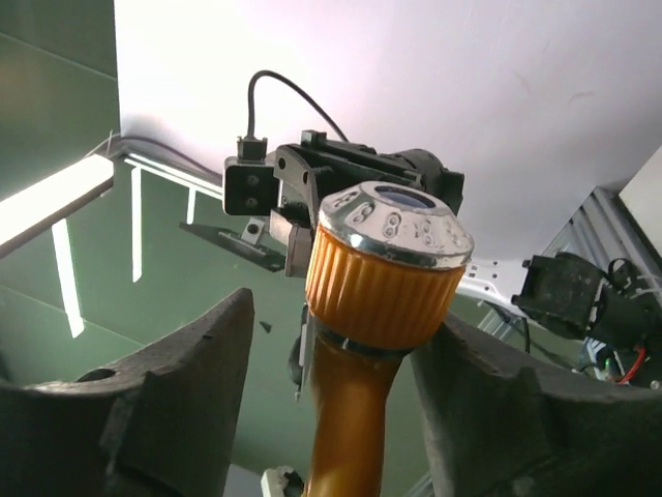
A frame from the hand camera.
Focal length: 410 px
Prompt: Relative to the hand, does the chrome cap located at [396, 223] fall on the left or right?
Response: right

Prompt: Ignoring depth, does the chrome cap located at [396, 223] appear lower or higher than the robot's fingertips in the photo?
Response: higher

